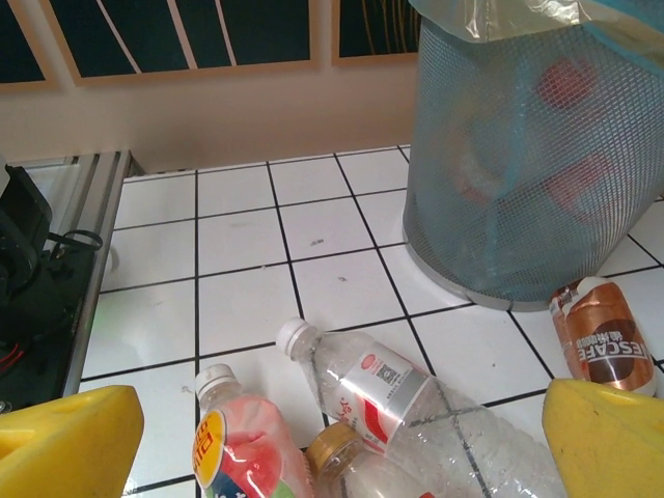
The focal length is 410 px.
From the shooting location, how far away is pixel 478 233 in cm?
36.8

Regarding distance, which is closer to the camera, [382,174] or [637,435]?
[637,435]

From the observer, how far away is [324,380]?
30.0 centimetres

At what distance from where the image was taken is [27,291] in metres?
0.333

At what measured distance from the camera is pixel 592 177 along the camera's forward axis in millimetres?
292

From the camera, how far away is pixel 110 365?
0.361 meters

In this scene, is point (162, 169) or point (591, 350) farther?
point (162, 169)

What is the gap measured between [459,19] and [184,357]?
0.339m

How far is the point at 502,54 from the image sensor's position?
258 millimetres

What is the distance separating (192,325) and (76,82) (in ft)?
1.270

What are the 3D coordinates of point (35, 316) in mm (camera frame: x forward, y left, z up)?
(351, 256, -55)

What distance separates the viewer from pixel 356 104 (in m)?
0.648

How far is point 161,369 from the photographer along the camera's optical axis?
1.175 feet

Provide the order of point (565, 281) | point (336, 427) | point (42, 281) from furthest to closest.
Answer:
point (565, 281) → point (42, 281) → point (336, 427)

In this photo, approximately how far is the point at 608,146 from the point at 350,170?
1.140 ft

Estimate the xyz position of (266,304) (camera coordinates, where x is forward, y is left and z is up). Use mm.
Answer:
(410, 65, -51)

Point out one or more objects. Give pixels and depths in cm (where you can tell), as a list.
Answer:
- pink-label bottle (243, 451): 24.6 cm
- gold-cap bottle (338, 446): 27.0 cm
- clear bottle (416, 410)
- brown bottle (604, 336): 31.8 cm

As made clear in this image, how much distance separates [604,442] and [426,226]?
340 millimetres
